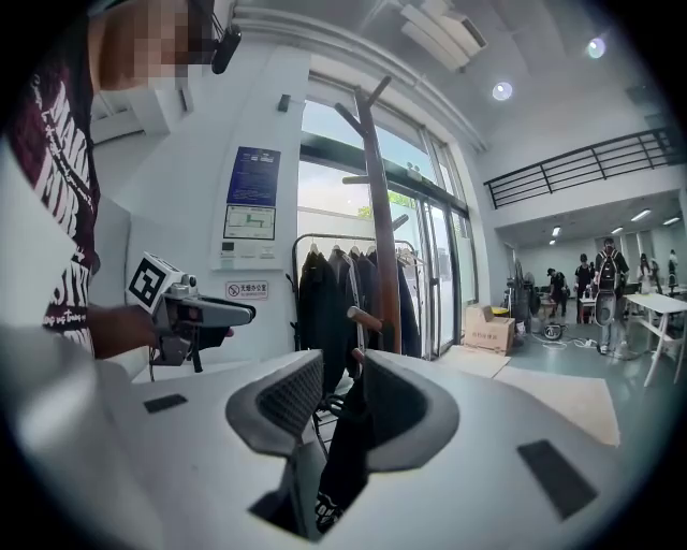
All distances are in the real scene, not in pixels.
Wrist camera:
- What's the distance between point (430, 172) and point (313, 293)? Roughly is fine. Reply in plain English.
- distance from point (430, 172) to point (313, 293) is roughly 323 cm
- Judging from the image, how far is point (408, 177) from point (449, 169)? Roughly is fine. Reply in plain English.
- Measured in 3D, the distance from point (408, 177) to point (449, 169) is 225 cm.
- Work out how far point (313, 293) is from the camera's viewpoint. Roughly is fine. Reply in plain English.
- The camera sees point (313, 293) at a depth of 87 cm.
- Point (370, 312) is less than 200 cm from camera, true? Answer yes or no.
- Yes.
- By what amount is point (430, 172) deeper than point (422, 229)? Roughly is fine. Reply in plain English.
- Relative to point (422, 229), point (430, 172) is further back by 53 cm.
- the depth at point (449, 169)? Roughly is fine. Reply in plain English.
- The estimated depth of point (449, 169) from the camera is 303 cm.
